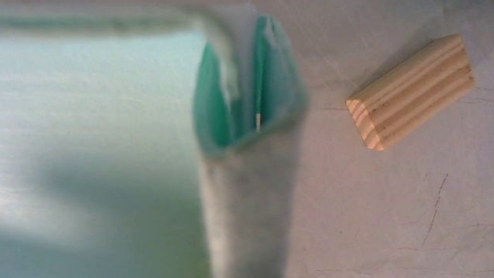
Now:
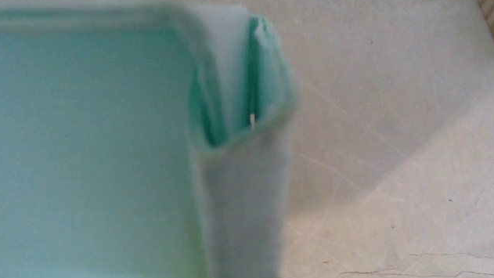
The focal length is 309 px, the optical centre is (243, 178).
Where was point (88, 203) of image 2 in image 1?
[85, 221]
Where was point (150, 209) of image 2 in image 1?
[133, 228]
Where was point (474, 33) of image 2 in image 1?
[350, 130]
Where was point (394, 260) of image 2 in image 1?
[305, 274]
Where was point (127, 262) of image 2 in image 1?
[107, 270]
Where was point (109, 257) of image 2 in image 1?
[93, 265]
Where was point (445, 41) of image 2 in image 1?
[334, 132]
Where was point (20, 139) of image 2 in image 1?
[43, 168]
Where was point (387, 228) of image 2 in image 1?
[301, 250]
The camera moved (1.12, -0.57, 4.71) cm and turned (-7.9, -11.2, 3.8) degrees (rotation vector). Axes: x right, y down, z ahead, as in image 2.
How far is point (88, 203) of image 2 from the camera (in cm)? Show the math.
In image 1: (85, 221)
Lens distortion: small
With the camera's turn undone = (85, 221) rotated by (7.9, 11.2, -3.8) degrees = (158, 184)
Parallax in x = 158 - 88 = 70 px
Pixels from centre = 158 - 243 = -85 px
Depth = (focal length * move right - pixels from centre * move ahead) / parallax = (309 * 1.12 - (-85) * 4.71) / 70 = (346.08 - (-400.35)) / 70 = 746.43 / 70 = 10.7 cm
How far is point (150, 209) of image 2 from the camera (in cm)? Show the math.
In image 1: (133, 228)
Lens distortion: small
With the camera's turn undone = (133, 228) rotated by (7.9, 11.2, -3.8) degrees = (200, 188)
Parallax in x = 200 - 150 = 50 px
Pixels from centre = 200 - 243 = -43 px
Depth = (focal length * move right - pixels from centre * move ahead) / parallax = (309 * 1.12 - (-43) * 4.71) / 50 = (346.08 - (-202.53)) / 50 = 548.61 / 50 = 11.0 cm
